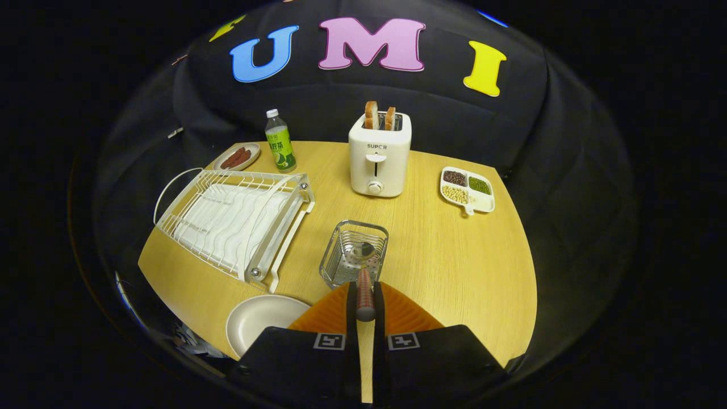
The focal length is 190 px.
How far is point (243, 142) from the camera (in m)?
0.702
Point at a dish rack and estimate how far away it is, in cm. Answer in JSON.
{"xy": [228, 219], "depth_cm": 35.0}
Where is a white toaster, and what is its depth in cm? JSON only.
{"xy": [377, 145], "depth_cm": 31.9}
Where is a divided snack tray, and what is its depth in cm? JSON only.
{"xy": [478, 200], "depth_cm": 41.0}
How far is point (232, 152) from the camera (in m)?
0.561
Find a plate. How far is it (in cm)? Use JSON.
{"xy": [268, 310], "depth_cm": 22.8}
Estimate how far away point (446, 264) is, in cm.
30.4
